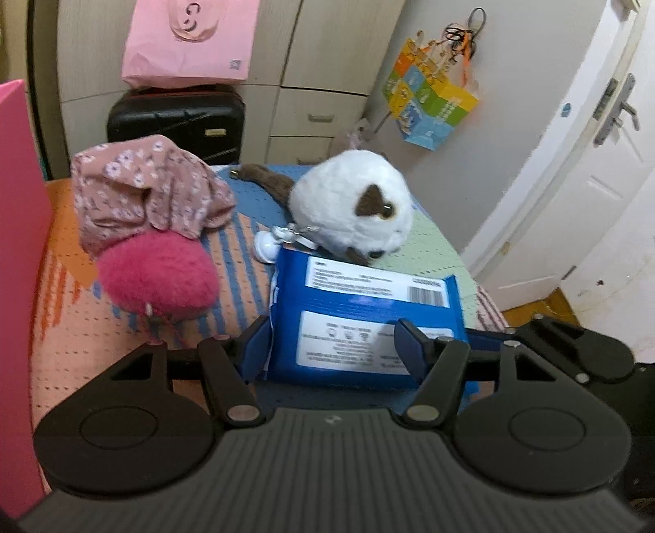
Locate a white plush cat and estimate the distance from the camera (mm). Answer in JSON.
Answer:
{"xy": [351, 201], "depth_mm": 171}

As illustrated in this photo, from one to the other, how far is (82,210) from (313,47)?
3.032 feet

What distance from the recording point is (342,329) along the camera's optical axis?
15.4 centimetres

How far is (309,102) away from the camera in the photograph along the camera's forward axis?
95.1 centimetres

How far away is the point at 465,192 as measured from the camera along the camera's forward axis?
2.328ft

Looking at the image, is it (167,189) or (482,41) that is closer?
(167,189)

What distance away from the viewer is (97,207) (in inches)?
4.11

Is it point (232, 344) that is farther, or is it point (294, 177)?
point (294, 177)

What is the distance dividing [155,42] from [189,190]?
66.4cm

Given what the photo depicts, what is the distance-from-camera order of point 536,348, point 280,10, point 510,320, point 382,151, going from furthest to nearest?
point 510,320 > point 382,151 > point 280,10 > point 536,348

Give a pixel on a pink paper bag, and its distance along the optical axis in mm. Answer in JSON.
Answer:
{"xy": [188, 41], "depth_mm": 529}

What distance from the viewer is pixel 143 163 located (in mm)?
113

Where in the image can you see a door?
(593, 184)

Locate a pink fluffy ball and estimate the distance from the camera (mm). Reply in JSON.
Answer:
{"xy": [160, 274], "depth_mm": 129}

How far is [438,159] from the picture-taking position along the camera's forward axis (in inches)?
30.58

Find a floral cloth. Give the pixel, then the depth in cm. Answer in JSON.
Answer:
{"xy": [147, 184], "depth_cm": 11.4}

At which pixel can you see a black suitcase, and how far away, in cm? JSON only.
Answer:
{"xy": [176, 119], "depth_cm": 58.4}

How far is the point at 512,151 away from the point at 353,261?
0.582m

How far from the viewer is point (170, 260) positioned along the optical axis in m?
0.134

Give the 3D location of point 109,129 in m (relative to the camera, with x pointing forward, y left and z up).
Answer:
(0.527, 0.513, 0.283)

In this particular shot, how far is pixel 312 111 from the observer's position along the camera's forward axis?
0.983 meters

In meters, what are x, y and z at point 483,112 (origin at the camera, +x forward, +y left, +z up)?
(0.612, -0.365, 0.335)

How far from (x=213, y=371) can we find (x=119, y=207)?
90 millimetres
